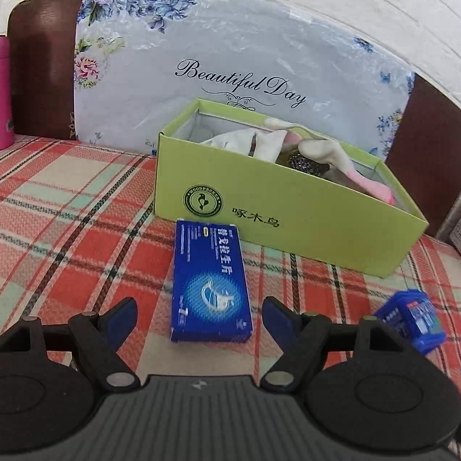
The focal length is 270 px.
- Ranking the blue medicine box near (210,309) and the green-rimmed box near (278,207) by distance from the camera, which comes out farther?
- That's the green-rimmed box.
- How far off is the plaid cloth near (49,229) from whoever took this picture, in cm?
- 22.9 cm from the camera.
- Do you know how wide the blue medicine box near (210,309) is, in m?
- Looks like 0.055 m.
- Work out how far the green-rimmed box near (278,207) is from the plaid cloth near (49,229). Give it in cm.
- Roughly 21.4 cm in a straight line.
